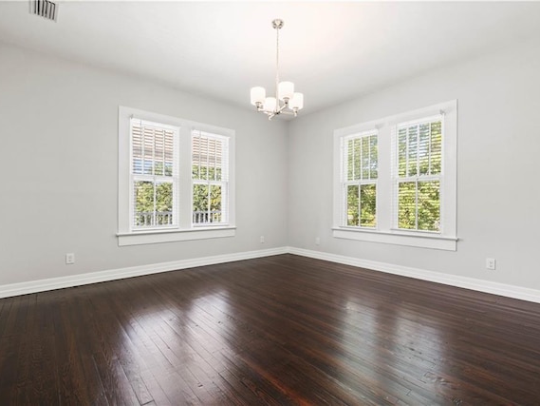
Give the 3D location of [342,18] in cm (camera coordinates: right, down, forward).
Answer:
(72, -185, 287)

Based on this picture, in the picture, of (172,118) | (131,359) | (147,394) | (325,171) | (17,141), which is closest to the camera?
(147,394)

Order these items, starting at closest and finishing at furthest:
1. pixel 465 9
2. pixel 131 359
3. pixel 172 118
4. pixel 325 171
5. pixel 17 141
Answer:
pixel 131 359, pixel 465 9, pixel 17 141, pixel 172 118, pixel 325 171

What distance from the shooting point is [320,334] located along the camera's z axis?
7.72ft

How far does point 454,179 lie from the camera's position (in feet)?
12.5

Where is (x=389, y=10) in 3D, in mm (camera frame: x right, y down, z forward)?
(1154, -1851, 2762)

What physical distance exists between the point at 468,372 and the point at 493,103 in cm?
318

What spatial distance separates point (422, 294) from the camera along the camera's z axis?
3418mm

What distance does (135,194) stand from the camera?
14.0 ft

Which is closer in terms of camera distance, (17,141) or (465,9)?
(465,9)

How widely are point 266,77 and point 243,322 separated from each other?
334cm

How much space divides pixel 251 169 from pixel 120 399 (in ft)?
14.7

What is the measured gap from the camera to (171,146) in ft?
15.1

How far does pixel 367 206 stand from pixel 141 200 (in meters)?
3.67

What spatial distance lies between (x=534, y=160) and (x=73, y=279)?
18.7ft

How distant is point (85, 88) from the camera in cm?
380

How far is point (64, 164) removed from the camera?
363cm

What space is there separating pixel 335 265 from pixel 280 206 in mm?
1823

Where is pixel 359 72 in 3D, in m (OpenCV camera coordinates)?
(1.26, -1.84, 4.05)

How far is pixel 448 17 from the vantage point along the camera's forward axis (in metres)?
2.86

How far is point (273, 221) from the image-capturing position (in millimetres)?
6044

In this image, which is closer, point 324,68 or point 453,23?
point 453,23

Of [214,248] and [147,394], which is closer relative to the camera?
[147,394]
